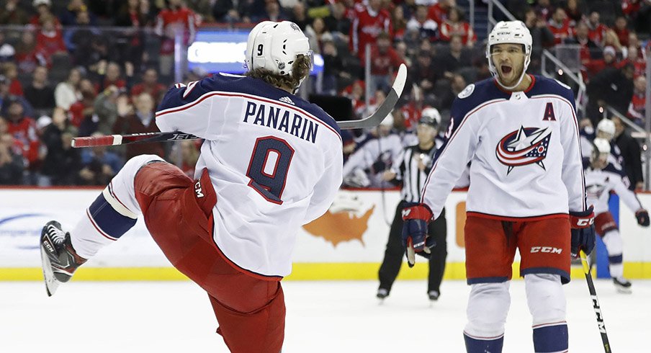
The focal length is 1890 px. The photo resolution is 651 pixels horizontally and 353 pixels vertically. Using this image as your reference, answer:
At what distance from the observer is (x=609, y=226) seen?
1636 centimetres

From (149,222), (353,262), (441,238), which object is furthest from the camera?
(353,262)

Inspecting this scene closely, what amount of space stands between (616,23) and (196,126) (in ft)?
61.0

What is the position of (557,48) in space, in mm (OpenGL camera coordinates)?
(2214, 1222, -18062)

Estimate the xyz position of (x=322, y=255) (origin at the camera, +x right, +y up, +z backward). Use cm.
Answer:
(-3, -70, -1681)

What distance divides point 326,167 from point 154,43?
11.2m

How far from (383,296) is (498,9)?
11091mm

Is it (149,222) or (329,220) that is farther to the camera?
(329,220)

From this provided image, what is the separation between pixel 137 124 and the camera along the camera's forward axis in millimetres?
16641

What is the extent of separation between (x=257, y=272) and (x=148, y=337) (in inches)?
198

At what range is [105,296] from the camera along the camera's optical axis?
14211mm

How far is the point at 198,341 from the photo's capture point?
10523mm

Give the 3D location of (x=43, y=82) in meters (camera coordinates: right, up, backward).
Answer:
(-2.52, 0.84, -16.91)

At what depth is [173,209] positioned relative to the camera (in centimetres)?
580

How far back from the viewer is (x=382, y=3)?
868 inches

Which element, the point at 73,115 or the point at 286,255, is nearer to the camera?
the point at 286,255

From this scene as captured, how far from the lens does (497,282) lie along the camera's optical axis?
7250 millimetres

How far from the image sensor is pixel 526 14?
23.5 m

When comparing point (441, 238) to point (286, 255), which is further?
point (441, 238)

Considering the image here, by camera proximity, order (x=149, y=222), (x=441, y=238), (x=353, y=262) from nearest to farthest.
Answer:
(x=149, y=222) → (x=441, y=238) → (x=353, y=262)

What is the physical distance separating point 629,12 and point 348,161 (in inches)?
316

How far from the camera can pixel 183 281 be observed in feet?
53.5

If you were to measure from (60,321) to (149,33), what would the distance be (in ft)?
19.0
